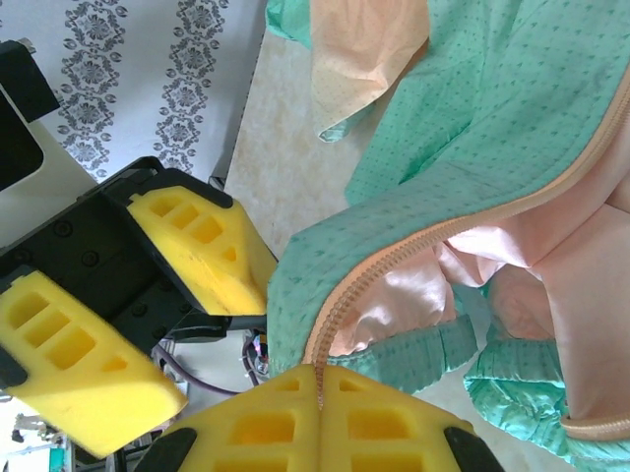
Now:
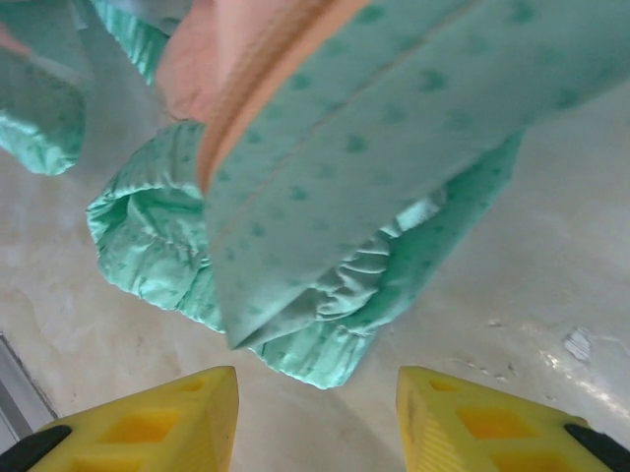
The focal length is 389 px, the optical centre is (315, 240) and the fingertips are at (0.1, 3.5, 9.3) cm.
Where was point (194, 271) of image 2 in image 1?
[537, 421]
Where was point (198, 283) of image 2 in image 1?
[540, 427]
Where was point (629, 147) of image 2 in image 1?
out of view
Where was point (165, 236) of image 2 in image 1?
[517, 402]
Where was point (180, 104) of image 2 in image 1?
[513, 327]
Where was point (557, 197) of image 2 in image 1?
out of view
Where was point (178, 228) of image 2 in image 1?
[524, 397]
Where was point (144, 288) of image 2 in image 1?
[508, 428]
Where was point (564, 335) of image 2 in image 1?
out of view
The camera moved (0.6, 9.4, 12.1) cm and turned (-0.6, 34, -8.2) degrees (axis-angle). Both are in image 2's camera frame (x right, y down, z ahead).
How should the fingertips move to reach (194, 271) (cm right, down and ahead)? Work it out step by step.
In image 1: (537, 421)
Lens distortion: small
Corrected for the turn = (537, 421) rotated by (0.6, -34, 8.2) degrees = (263, 406)
Parallax in y = 406 − 271 = 135 px
Pixels from centre = 406 − 240 = 166 px
Depth = (focal length × move down − pixels from centre × move ahead) ÷ parallax = (389 × 9.4 − 166 × 12.1) ÷ 135 = (3656.6 − 2008.6) ÷ 135 = 1648 ÷ 135 = 12.2 cm
Right of the camera = (x − centre x) × depth ÷ focal length = (194 − 315) × 12.2 ÷ 389 = -3.8 cm
Down from the camera = (y − centre y) × depth ÷ focal length = (271 − 240) × 12.2 ÷ 389 = 1.0 cm
Offset = (right, down, depth) − fingertips = (-3.8, 1.0, 12.2) − (0.1, 3.5, 9.3) = (-3.9, -2.5, 2.9) cm
Between the fingers? no
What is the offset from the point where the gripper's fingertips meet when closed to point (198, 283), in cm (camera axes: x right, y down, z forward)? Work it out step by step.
In image 1: (540, 427)
Lens distortion: small
Corrected for the turn = (540, 427) rotated by (0.6, -34, 8.2) degrees = (264, 411)
Parallax in y = 411 − 283 = 128 px
Pixels from centre = 411 − 240 = 171 px
Depth = (focal length × move down − pixels from centre × move ahead) ÷ parallax = (389 × 9.4 − 171 × 12.1) ÷ 128 = (3656.6 − 2069.1) ÷ 128 = 1587.5 ÷ 128 = 12.4 cm
Right of the camera = (x − centre x) × depth ÷ focal length = (198 − 315) × 12.4 ÷ 389 = -3.7 cm
Down from the camera = (y − centre y) × depth ÷ focal length = (283 − 240) × 12.4 ÷ 389 = 1.4 cm
Offset = (right, down, depth) − fingertips = (-3.7, 1.4, 12.4) − (0.1, 3.5, 9.3) = (-3.8, -2.1, 3.1) cm
Between the fingers? no
